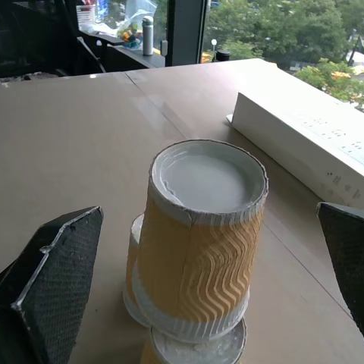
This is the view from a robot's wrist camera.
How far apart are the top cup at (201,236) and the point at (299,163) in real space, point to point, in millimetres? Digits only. 320
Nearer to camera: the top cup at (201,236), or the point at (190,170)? top cup at (201,236)
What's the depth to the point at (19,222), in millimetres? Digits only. 316
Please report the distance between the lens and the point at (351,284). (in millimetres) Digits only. 82
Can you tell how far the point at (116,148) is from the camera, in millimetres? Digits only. 432
